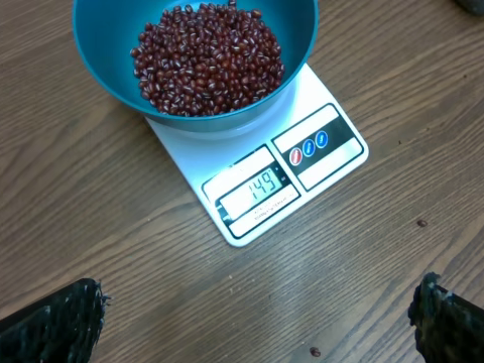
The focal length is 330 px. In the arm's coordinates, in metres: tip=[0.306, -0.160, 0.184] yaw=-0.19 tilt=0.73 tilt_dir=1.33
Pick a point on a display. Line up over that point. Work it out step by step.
Display: at (262, 186)
Going straight down, the gripper lands at: (251, 282)
Offset right in the picture ~ 0.008 m
Offset up in the picture ~ 0.080 m
Picture right, in the arm's axes = (cos(yaw), sin(yaw)) = (cos(-0.19), sin(-0.19)) = (0.982, -0.189)
Picture up, in the arm's axes = (-sin(yaw), cos(yaw)) = (0.189, 0.982)
Move = offset right * picture right + offset up * picture up = 0.008 * (0.982, -0.189) + 0.080 * (0.189, 0.982) = (0.023, 0.077) m
Target = tip + move = (0.306, -0.160) + (0.023, 0.077) = (0.329, -0.083) m
Distance to move = sqrt(0.023**2 + 0.077**2) = 0.080 m
Lined up already (within 0.02 m)? 0.080 >= 0.02, so no
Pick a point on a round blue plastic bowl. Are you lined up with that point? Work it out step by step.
Round blue plastic bowl: at (110, 20)
Going straight down, the gripper lands at: (251, 282)
Offset right in the picture ~ -0.112 m
Offset up in the picture ~ 0.191 m
Picture right, in the arm's axes = (cos(yaw), sin(yaw)) = (cos(-0.19), sin(-0.19)) = (0.982, -0.189)
Picture up, in the arm's axes = (-sin(yaw), cos(yaw)) = (0.189, 0.982)
Move = offset right * picture right + offset up * picture up = -0.112 * (0.982, -0.189) + 0.191 * (0.189, 0.982) = (-0.074, 0.209) m
Target = tip + move = (0.306, -0.160) + (-0.074, 0.209) = (0.232, 0.049) m
Distance to move = sqrt((-0.074)**2 + 0.209**2) = 0.222 m
Lined up (within 0.02 m)? 0.222 >= 0.02, so no
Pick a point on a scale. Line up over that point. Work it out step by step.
Scale: at (259, 166)
Going straight down, the gripper lands at: (251, 282)
Offset right in the picture ~ 0.005 m
Offset up in the picture ~ 0.096 m
Picture right, in the arm's axes = (cos(yaw), sin(yaw)) = (cos(-0.19), sin(-0.19)) = (0.982, -0.189)
Picture up, in the arm's axes = (-sin(yaw), cos(yaw)) = (0.189, 0.982)
Move = offset right * picture right + offset up * picture up = 0.005 * (0.982, -0.189) + 0.096 * (0.189, 0.982) = (0.023, 0.093) m
Target = tip + move = (0.306, -0.160) + (0.023, 0.093) = (0.329, -0.067) m
Distance to move = sqrt(0.023**2 + 0.093**2) = 0.096 m
Lined up already (within 0.02 m)? 0.096 >= 0.02, so no
